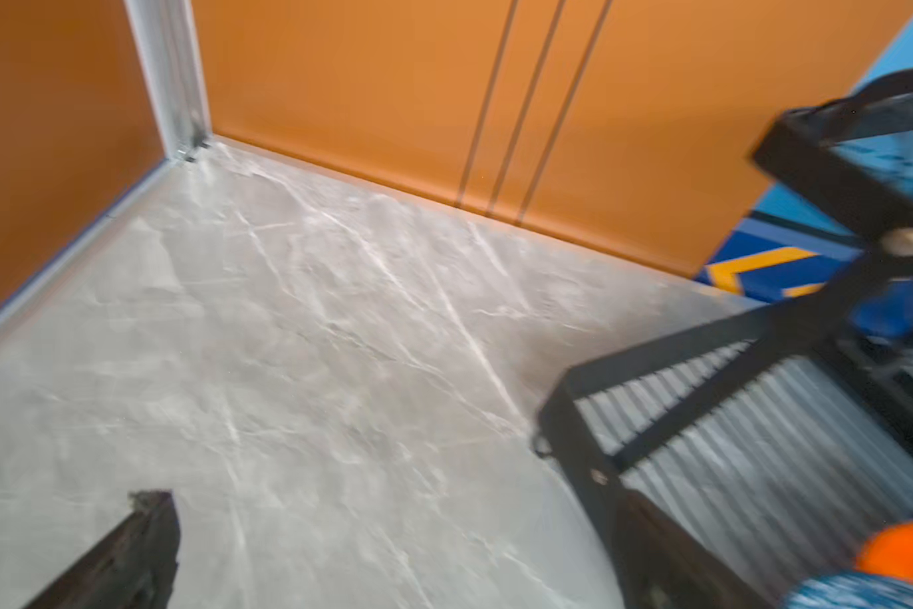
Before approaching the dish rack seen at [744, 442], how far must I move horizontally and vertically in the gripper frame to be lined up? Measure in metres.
0.279 right and 0.191 down
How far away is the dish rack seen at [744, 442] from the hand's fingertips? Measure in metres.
0.389
